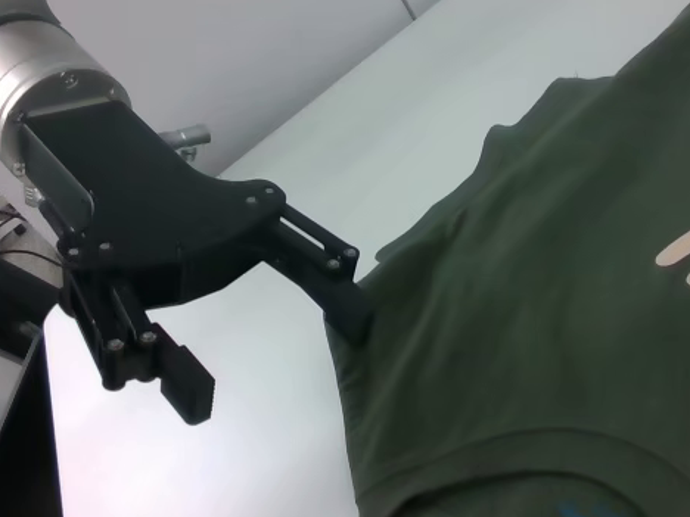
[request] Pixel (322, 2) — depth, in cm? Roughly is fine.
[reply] About 85 cm.
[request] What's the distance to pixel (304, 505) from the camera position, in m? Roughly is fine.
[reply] About 0.43 m from the camera.
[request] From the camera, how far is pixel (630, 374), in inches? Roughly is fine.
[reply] About 14 in from the camera.
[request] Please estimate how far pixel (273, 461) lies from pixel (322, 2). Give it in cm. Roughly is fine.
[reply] About 52 cm, straight-line.
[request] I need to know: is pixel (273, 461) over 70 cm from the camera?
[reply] No
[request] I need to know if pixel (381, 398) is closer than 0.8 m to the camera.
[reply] Yes
